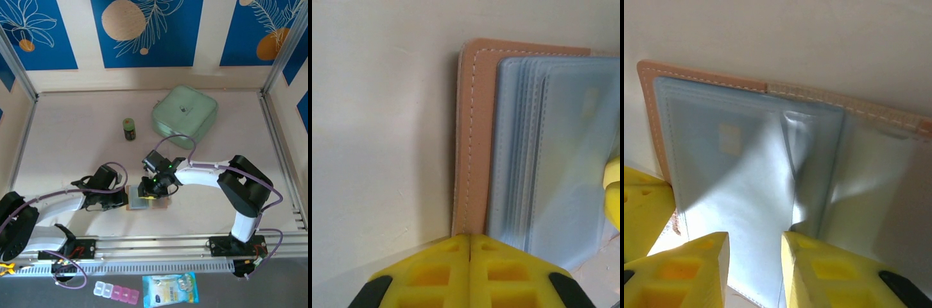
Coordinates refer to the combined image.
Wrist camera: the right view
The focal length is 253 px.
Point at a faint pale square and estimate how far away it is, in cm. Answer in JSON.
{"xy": [730, 137], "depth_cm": 8.9}
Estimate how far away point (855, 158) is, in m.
0.070
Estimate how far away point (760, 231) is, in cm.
10.1
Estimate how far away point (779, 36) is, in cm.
7.2
